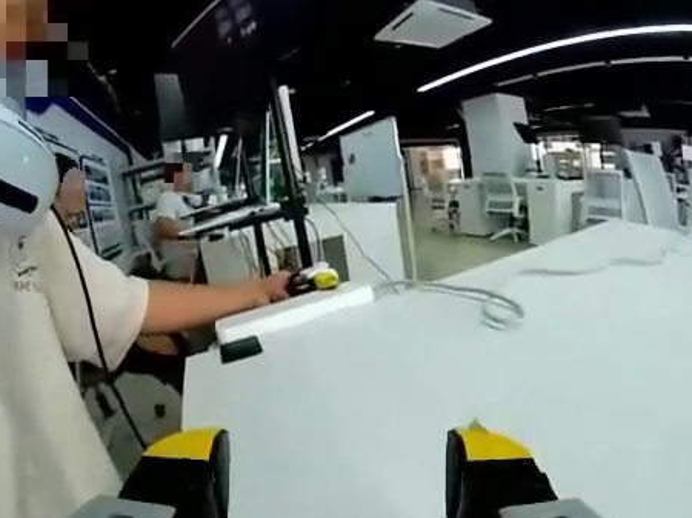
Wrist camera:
(1) Of the strip at (292,312) and the bench at (585,374), which has the smaller depth?
Solution: The bench is the nearer one.
(2) Taking 2 m as the threshold, is the surface at (274,74) beyond it from the camera?
Solution: Nope.
(3) Which sits closer to the camera, the surface at (322,415) or the surface at (395,483), in this frame?
Solution: The surface at (395,483), I think.
(4) depth of the surface at (296,48)
Solution: The depth is 0.692 m.
(5) how far away is the surface at (94,179) from the camera in this shot
Solution: About 2.790 m from the camera.
(6) Which one is deeper in the image, the surface at (468,206) or the surface at (319,483)?
Solution: Farther: the surface at (468,206)
(7) Q: distance between the surface at (322,415) and the strip at (292,312)?
Solution: Best guess: 0.205 m.
(8) Work out how far the surface at (319,483) is from the bench at (585,374).
Solution: 0.229 m
